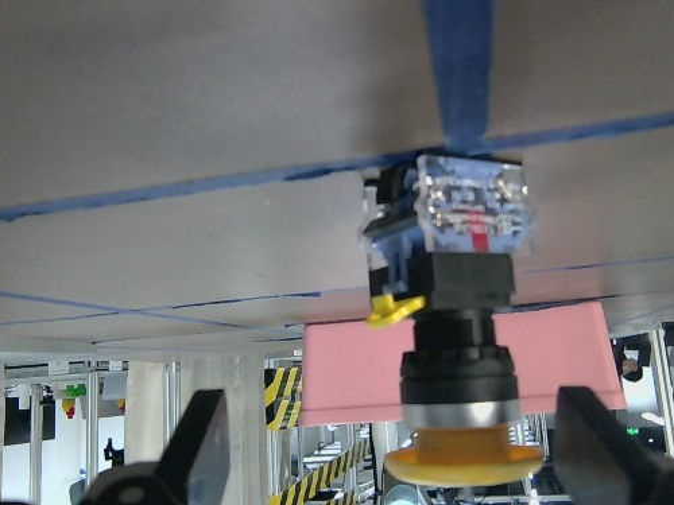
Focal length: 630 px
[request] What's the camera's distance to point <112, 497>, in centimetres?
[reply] It's roughly 10.0 cm from the lens.
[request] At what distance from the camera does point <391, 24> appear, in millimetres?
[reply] Close to 96 mm.
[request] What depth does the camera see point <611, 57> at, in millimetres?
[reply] Estimated at 110 mm.
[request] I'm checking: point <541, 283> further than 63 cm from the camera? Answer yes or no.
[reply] no
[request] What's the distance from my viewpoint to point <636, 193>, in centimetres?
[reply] Close to 20.8 cm.
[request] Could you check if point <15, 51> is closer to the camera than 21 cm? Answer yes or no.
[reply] yes
